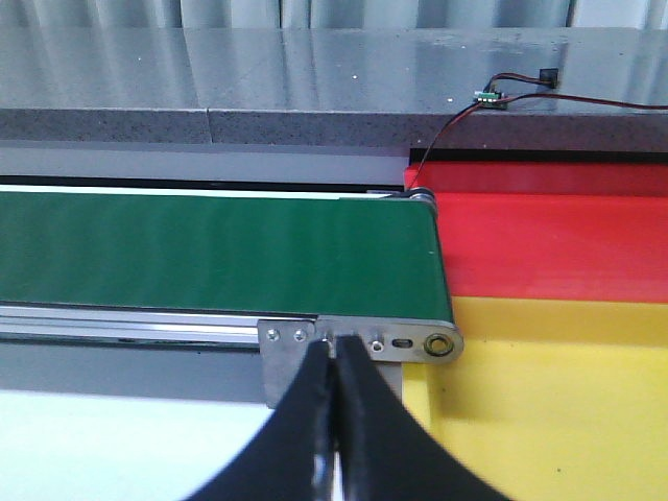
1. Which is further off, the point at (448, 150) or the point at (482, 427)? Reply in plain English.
Between the point at (448, 150) and the point at (482, 427), the one lying at greater depth is the point at (448, 150).
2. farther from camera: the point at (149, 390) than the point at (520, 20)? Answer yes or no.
No
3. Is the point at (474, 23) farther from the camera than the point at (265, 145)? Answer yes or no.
Yes
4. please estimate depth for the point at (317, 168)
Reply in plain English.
From the lens, the point at (317, 168) is about 59.3 cm away.
